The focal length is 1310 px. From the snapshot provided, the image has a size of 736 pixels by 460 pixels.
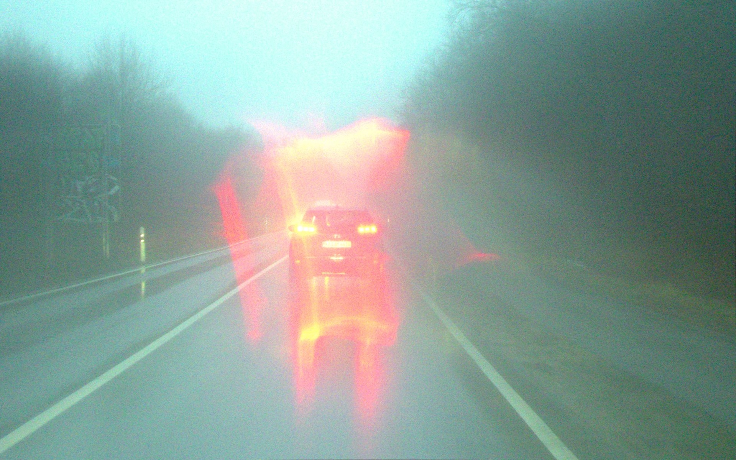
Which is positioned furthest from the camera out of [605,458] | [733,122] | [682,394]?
[733,122]

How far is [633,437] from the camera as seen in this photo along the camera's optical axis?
9.28 m

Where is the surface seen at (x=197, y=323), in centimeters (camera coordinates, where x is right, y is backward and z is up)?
(-220, -1721, -128)

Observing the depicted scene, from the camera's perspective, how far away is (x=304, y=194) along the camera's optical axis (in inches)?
893

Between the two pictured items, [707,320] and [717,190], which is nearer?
[707,320]

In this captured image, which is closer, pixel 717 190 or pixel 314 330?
pixel 314 330

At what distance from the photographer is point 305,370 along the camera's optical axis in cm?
2284

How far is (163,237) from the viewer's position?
128ft

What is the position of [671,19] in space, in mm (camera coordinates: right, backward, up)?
(8436, -36294, 5639)

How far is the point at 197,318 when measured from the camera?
17134 mm

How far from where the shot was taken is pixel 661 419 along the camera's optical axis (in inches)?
386

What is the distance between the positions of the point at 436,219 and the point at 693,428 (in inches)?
1159

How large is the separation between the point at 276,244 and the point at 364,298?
178 centimetres

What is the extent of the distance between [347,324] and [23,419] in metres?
14.5

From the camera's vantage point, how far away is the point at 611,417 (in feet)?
32.4

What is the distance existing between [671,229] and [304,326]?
1811cm

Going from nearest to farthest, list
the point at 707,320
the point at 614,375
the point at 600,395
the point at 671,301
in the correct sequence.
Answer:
1. the point at 600,395
2. the point at 614,375
3. the point at 707,320
4. the point at 671,301

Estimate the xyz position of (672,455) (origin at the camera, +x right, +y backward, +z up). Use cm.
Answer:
(193, -825, -144)

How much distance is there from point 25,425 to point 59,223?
33.2m

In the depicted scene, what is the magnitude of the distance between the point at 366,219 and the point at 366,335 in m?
2.02

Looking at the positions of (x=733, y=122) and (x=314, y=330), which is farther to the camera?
(x=733, y=122)

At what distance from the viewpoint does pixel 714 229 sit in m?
36.5

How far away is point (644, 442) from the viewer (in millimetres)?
8990
